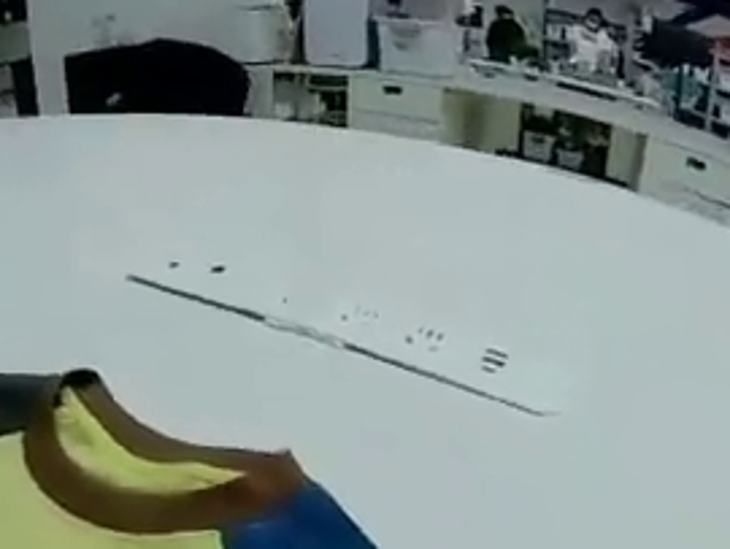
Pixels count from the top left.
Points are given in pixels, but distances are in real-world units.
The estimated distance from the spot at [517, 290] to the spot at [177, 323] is 24.6 centimetres.
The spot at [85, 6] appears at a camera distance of 245.8 centimetres.
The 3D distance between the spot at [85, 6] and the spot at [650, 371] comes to 299.9 centimetres.
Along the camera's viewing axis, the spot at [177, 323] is 33.6 centimetres out.
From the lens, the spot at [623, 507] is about 23.0 centimetres away.
